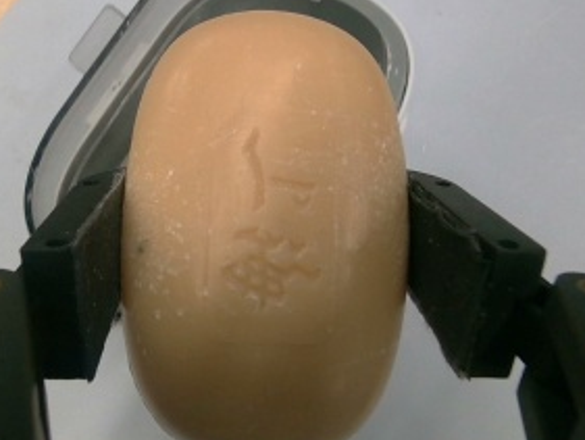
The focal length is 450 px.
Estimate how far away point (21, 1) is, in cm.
20.1
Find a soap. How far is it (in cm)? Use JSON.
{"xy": [265, 203], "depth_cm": 7.6}
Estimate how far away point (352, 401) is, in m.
0.080
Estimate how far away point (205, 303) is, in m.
0.075
